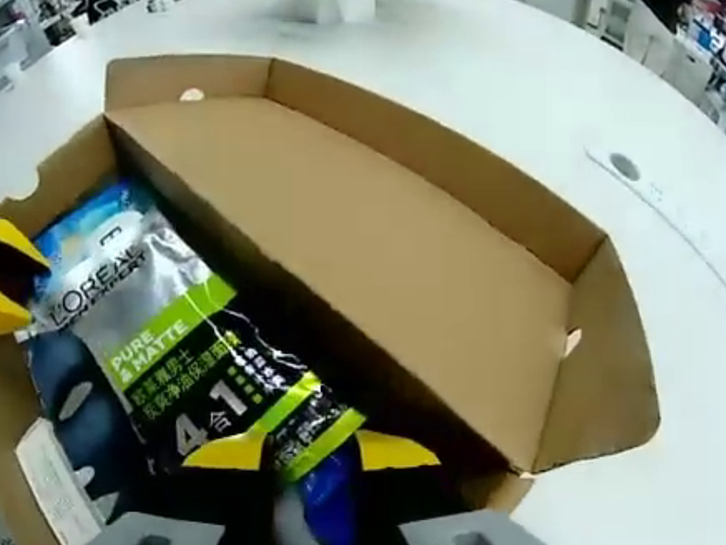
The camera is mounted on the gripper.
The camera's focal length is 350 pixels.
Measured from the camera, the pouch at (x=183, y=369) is 0.124m away.
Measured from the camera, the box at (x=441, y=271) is 0.140m away.
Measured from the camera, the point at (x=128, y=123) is 0.163m away.
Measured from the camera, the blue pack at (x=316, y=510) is 0.101m away.
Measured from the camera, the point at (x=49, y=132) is 0.341m away.
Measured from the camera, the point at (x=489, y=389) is 0.096m away.
